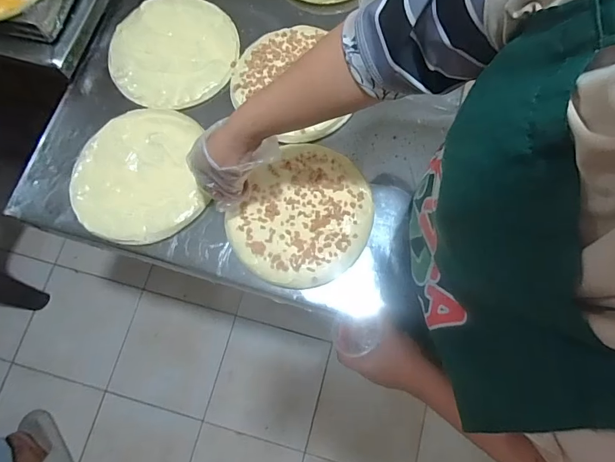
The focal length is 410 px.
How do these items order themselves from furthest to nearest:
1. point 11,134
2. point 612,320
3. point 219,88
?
point 11,134 > point 219,88 > point 612,320

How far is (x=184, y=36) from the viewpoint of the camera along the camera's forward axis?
0.65m

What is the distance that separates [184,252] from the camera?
0.58 meters

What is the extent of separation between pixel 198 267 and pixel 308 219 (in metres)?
0.17

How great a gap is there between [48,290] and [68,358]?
21.4 cm

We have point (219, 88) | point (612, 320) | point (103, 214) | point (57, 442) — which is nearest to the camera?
point (612, 320)

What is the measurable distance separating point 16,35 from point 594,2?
0.73 meters

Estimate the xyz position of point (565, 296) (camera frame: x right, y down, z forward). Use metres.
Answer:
(0.133, 0.033, 0.209)

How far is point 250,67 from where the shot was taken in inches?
24.66

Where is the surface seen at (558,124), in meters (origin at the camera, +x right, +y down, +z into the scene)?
(0.120, -0.051, 0.188)

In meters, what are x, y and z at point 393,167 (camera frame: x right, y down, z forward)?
(0.126, -0.093, 0.590)

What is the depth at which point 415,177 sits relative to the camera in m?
0.58

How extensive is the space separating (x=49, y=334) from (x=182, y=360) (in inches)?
16.06

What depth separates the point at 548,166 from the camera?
210 mm

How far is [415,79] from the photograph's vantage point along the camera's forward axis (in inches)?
13.00

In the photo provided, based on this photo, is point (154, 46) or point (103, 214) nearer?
point (103, 214)

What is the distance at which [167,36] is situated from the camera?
64.7 centimetres

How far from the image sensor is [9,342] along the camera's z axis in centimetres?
127.1

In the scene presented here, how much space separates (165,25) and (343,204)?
412 millimetres

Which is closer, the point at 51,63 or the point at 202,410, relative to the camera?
the point at 51,63

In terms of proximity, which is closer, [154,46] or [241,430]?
[154,46]

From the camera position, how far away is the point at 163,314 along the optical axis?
1281mm

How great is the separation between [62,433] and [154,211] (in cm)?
98.5
